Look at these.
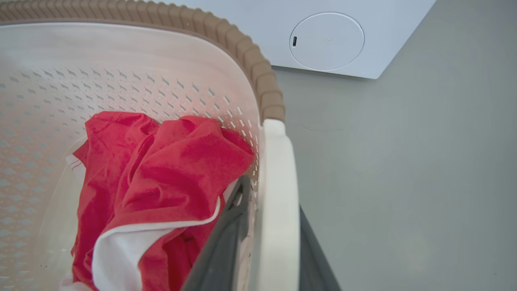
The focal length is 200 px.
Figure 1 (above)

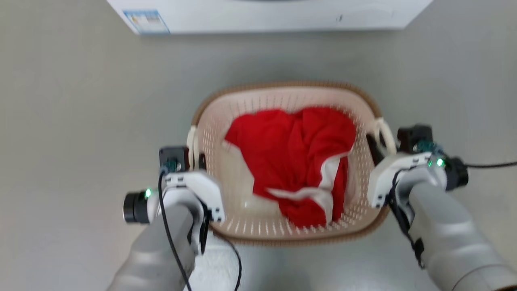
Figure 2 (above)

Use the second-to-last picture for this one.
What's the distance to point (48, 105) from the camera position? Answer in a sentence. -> In camera coordinates, point (48, 105) has a depth of 200 millimetres.
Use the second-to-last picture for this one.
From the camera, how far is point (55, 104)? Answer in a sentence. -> Point (55, 104) is at a depth of 202 millimetres.
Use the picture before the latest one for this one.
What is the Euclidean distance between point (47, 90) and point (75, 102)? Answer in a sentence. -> Between point (47, 90) and point (75, 102), the distance is 25 millimetres.
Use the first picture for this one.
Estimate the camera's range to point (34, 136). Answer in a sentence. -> Measured from the camera, point (34, 136) is 202 millimetres away.
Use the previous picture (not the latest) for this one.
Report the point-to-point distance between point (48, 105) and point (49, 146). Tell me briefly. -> Straight-line distance, point (48, 105) to point (49, 146): 47 millimetres.
